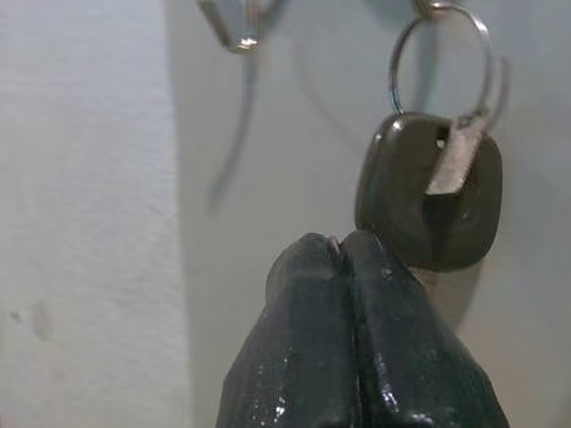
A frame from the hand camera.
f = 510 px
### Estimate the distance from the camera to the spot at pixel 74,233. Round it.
About 24cm

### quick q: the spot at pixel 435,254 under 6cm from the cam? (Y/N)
N

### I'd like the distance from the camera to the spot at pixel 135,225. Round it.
About 20cm

